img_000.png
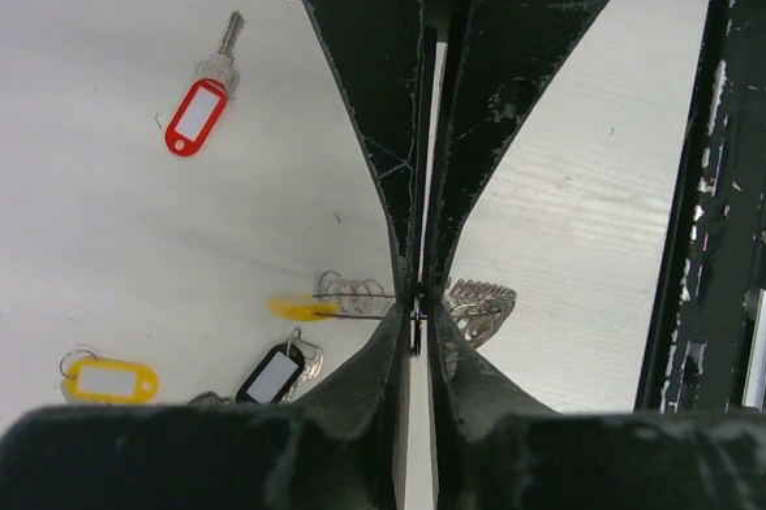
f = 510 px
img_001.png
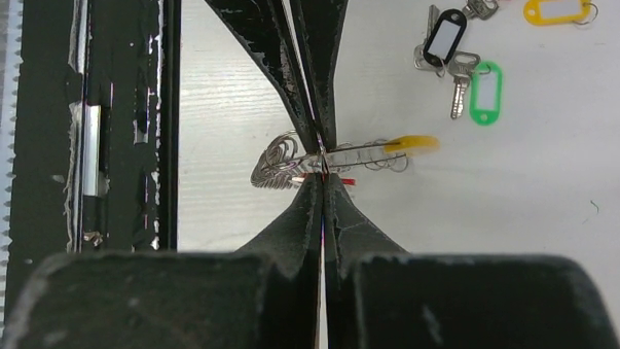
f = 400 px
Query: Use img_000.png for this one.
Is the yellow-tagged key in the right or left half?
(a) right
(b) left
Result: b
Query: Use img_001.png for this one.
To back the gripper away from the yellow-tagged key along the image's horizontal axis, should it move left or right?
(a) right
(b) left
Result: b
